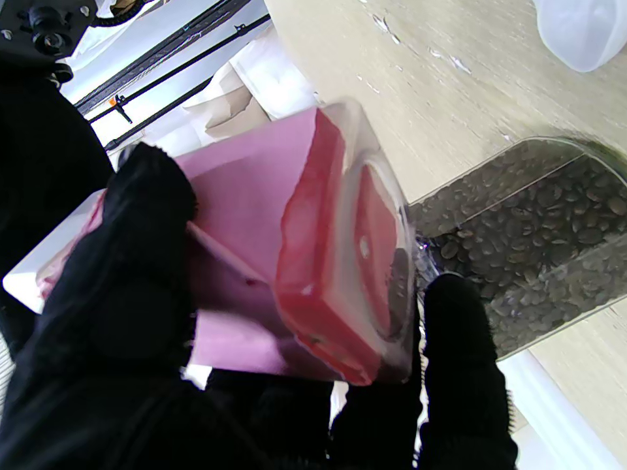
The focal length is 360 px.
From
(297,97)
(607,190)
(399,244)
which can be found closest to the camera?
(399,244)

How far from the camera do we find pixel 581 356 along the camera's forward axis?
0.387 m

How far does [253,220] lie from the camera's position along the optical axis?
0.259 feet

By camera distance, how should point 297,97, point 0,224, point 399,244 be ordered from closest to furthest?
point 399,244
point 0,224
point 297,97

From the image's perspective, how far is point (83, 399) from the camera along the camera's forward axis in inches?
1.92

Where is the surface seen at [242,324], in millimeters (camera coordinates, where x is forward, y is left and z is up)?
(81, 17, -21)

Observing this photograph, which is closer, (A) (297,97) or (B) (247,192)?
(B) (247,192)

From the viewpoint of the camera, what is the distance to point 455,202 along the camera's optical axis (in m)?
0.243

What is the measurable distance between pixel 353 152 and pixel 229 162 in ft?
0.105

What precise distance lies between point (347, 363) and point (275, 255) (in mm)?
30

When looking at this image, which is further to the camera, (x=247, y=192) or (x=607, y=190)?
(x=607, y=190)

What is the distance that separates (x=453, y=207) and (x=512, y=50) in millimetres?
113

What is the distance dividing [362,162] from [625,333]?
1.070ft

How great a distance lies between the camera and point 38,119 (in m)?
0.184

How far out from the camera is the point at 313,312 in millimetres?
70

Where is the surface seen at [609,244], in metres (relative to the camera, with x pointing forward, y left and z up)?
(0.210, -0.162, -0.005)

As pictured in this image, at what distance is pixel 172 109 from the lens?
1.054 metres

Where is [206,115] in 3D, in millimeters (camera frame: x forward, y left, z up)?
(1042, 321, 356)

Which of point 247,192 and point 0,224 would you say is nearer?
point 247,192

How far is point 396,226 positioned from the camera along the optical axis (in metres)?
0.107

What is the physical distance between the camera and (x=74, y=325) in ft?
0.173

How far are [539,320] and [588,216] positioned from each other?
6.4 centimetres

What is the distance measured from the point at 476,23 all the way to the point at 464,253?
0.574 feet
